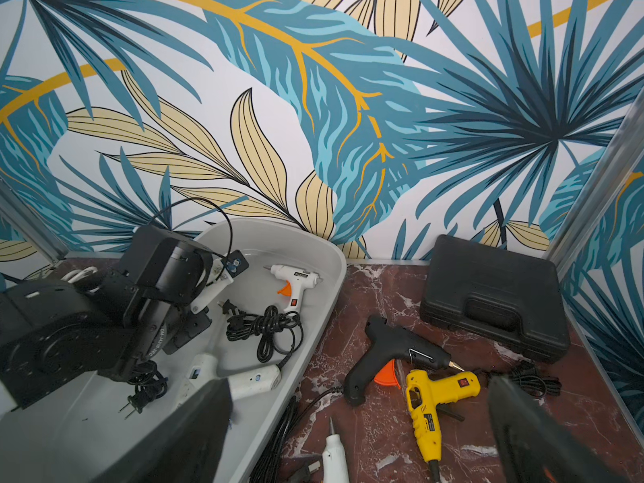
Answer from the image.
Operator: In the wrist cam view, is the yellow glue gun at x=429, y=393 up or down from where the gripper points, and by how much in centimeters?
Robot: 29.4 cm down
Operator: Moving forward 60 cm along where it's aimed, does the hand stay short of the black glue gun at x=397, y=343?
Robot: no
Operator: I need to line up with the yellow glue gun at x=429, y=393. How far sideways in centimeters?
Robot: 10.8 cm to the right
Operator: How far left/right must the TCP travel to sit in line with the black glue gun at x=397, y=343 in centimeters?
Robot: 6.6 cm to the right
